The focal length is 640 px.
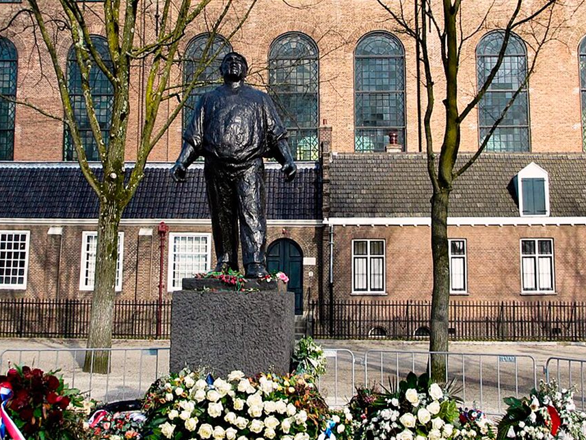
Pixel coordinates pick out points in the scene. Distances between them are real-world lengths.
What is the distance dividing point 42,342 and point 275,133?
16105 millimetres

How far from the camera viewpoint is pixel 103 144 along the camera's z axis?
14.1 m

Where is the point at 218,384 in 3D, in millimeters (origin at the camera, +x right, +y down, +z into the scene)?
(-597, 1319, 5139)

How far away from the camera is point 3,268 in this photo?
78.8 feet

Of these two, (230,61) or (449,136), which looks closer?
(230,61)

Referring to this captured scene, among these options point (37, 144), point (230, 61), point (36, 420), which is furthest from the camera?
point (37, 144)

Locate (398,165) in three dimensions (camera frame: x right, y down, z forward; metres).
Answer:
(4.16, -2.12, 25.17)

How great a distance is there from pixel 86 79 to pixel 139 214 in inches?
399

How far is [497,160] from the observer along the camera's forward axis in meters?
25.3

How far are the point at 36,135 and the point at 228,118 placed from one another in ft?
92.1

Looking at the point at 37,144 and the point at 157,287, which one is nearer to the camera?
the point at 157,287

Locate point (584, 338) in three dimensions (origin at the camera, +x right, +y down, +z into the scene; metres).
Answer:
(10.10, 4.09, 22.15)

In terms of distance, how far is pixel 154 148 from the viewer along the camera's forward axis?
31103 mm

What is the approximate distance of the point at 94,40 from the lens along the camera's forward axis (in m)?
33.5

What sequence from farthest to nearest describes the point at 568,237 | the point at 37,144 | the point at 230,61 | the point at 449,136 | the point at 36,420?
the point at 37,144
the point at 568,237
the point at 449,136
the point at 230,61
the point at 36,420

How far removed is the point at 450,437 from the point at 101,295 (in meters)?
9.91

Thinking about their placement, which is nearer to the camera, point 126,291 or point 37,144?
point 126,291

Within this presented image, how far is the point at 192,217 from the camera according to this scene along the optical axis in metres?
23.9

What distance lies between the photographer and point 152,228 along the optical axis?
23895 mm

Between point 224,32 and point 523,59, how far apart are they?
15135 mm

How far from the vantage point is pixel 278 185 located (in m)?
25.1

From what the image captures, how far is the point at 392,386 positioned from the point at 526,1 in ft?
99.2

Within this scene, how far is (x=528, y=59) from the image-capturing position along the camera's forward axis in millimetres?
31987
